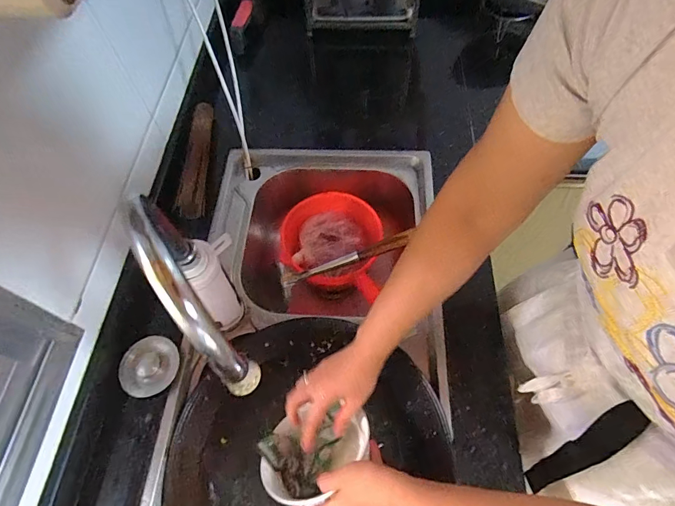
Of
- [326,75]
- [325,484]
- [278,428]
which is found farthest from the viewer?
[326,75]

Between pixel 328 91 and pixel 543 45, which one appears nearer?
pixel 543 45

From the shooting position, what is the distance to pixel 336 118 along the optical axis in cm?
111.2

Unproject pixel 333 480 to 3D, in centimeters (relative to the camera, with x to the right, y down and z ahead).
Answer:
(-0.4, 26.2, 45.0)

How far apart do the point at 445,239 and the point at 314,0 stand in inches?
30.15

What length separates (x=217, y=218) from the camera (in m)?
0.712

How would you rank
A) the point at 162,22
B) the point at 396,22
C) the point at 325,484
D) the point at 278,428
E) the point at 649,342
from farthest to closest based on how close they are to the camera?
the point at 396,22, the point at 162,22, the point at 278,428, the point at 325,484, the point at 649,342

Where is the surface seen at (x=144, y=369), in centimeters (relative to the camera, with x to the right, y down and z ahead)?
(-27.4, 16.5, 55.6)

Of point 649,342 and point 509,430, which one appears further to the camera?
point 509,430

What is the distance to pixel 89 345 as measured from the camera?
1.712ft

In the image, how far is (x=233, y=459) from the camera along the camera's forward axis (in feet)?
1.829

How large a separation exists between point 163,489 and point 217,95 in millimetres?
718

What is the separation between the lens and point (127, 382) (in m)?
0.549

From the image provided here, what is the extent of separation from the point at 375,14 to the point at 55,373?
912 mm

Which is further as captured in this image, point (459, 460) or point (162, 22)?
point (162, 22)

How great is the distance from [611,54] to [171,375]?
59.7cm

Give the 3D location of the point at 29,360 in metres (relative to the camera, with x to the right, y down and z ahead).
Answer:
(-0.350, 0.123, 0.445)

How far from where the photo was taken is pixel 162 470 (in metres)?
0.525

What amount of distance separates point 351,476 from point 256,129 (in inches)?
36.45

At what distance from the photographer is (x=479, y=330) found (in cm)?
59.2

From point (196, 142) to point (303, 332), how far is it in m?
0.441

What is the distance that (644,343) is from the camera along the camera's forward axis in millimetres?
259

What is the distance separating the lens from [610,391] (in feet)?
1.341
